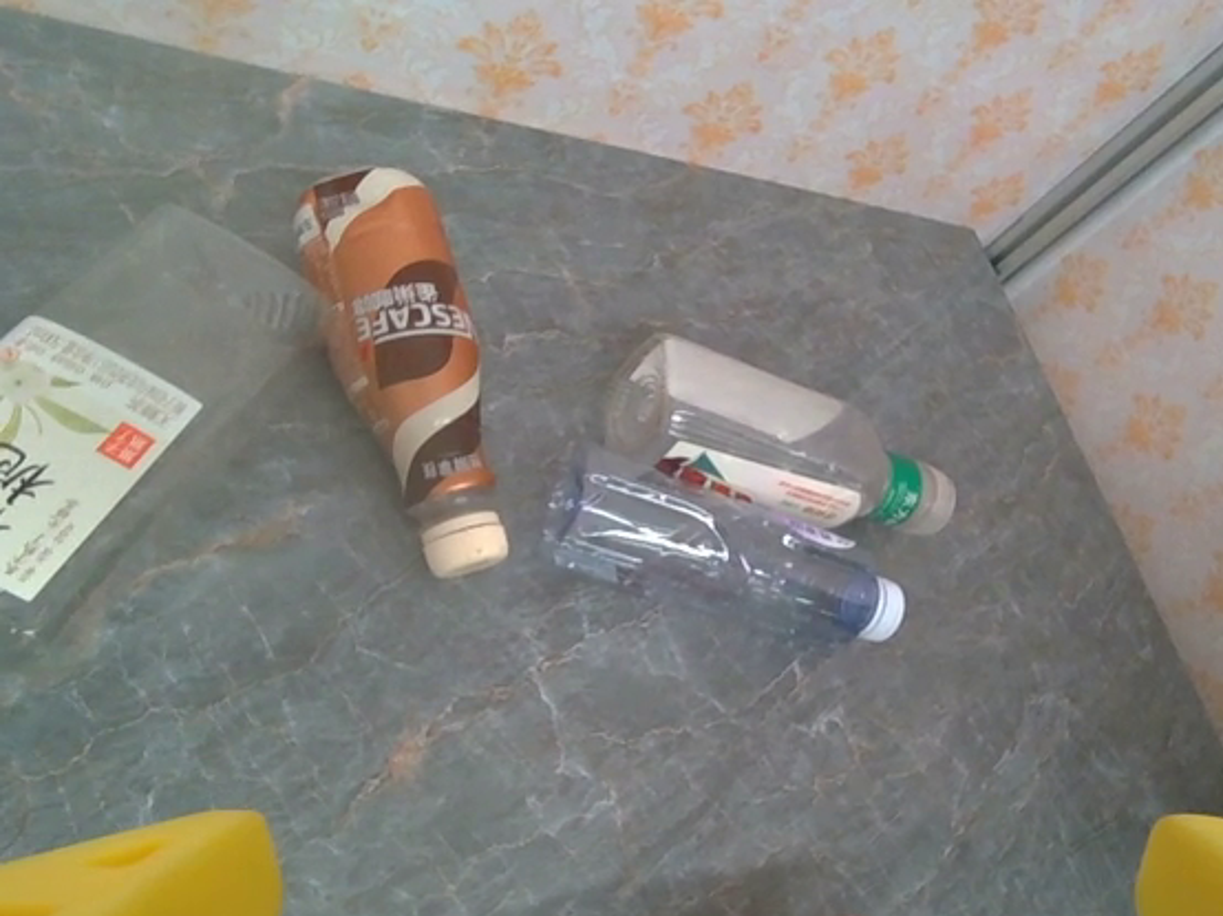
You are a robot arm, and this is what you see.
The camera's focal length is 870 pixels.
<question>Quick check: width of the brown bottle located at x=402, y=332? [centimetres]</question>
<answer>5.4 centimetres</answer>
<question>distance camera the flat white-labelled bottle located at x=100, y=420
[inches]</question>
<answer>10.4 inches</answer>
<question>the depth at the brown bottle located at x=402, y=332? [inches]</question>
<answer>13.1 inches</answer>
